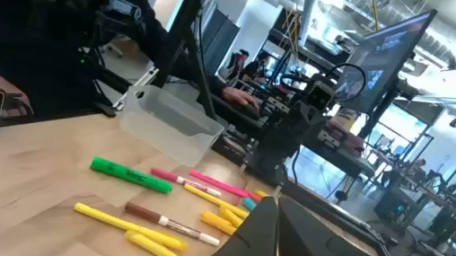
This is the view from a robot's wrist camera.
- If the image were flipped top to bottom before planning, on which side, left or right, would the green marker at pixel (102, 165) appear?
- Left
- Using column numbers that increase to the right, is the column of the green marker at pixel (102, 165) the bigger number compared with the slim yellow marker at pixel (200, 193)?
- No
- To measure how far the slim yellow marker at pixel (200, 193) is from the gripper, holding the tape's zero end at the slim yellow marker at pixel (200, 193), which way would the tape run as seen from the camera, left or right?
- Right
